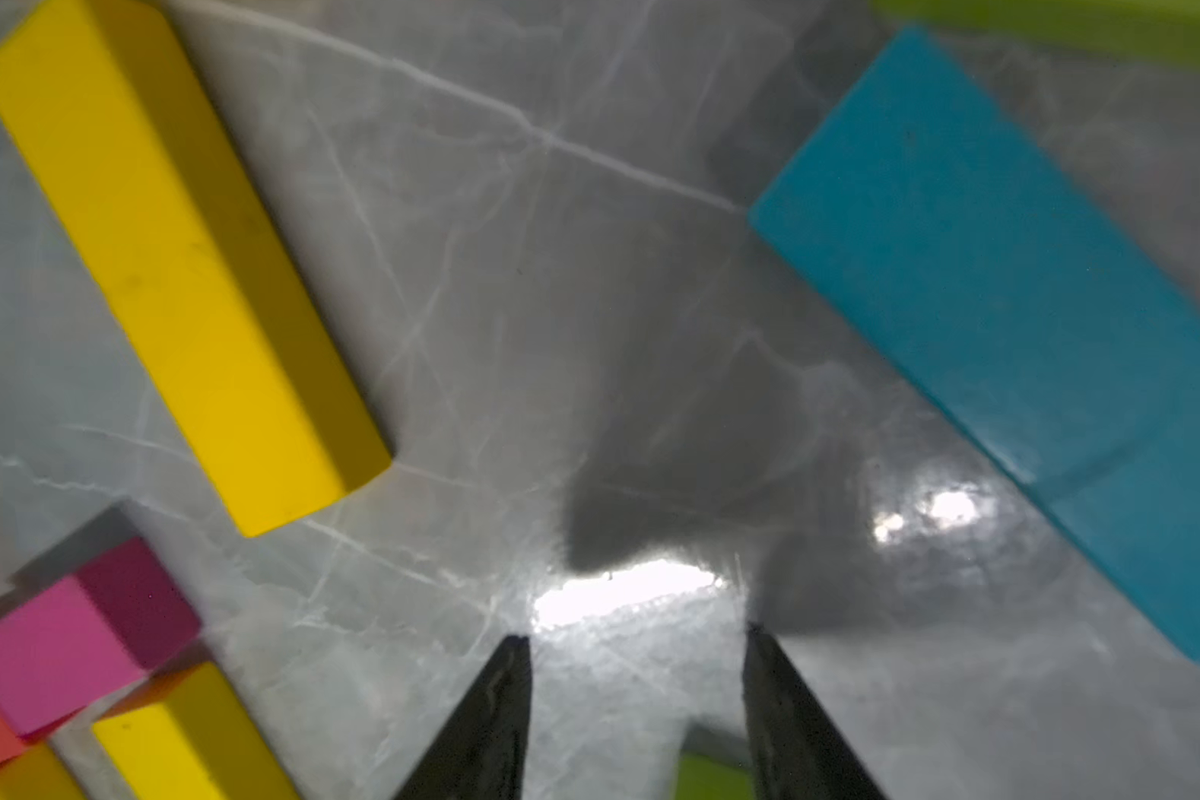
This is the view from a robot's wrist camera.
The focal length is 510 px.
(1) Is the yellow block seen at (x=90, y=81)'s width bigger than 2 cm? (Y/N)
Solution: Y
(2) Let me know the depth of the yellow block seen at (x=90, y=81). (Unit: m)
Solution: 0.087 m
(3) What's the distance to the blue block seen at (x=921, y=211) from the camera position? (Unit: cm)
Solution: 6.8 cm
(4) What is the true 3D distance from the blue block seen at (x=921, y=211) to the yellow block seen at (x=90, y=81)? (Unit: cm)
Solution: 13.4 cm
